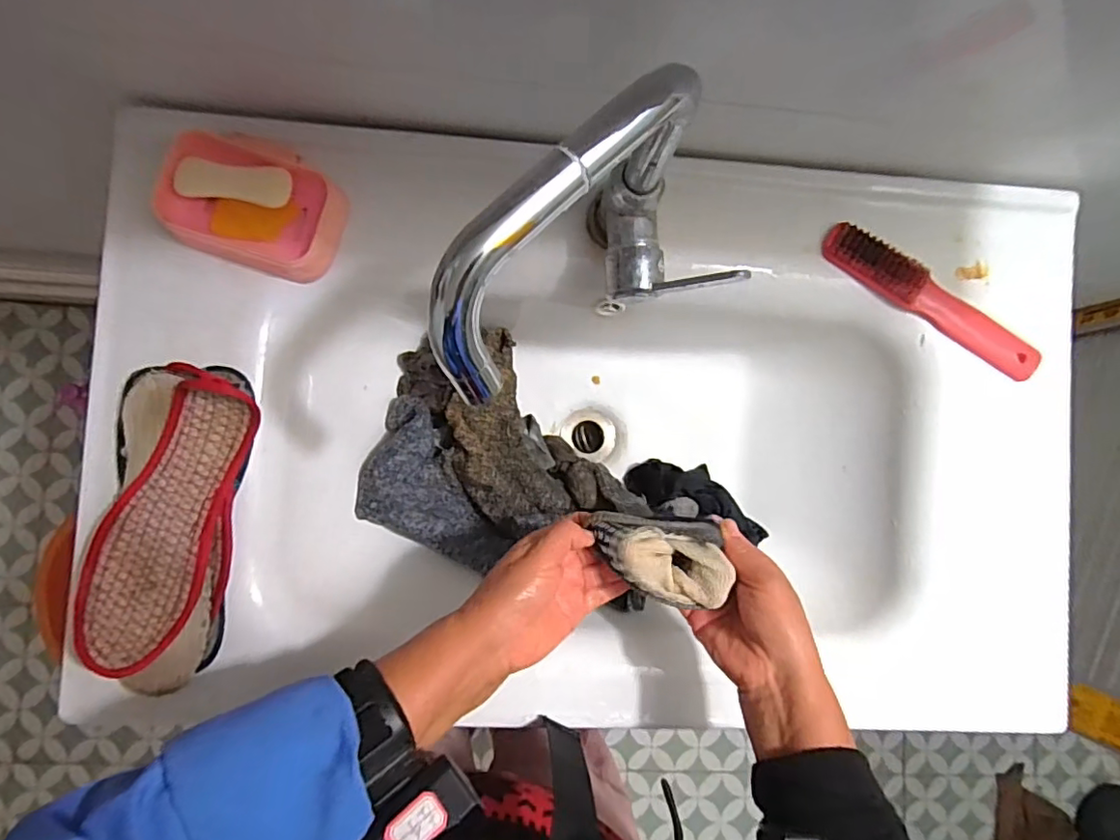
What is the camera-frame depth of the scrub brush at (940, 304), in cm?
48.8
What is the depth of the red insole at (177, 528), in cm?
41.4
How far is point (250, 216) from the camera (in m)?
0.424
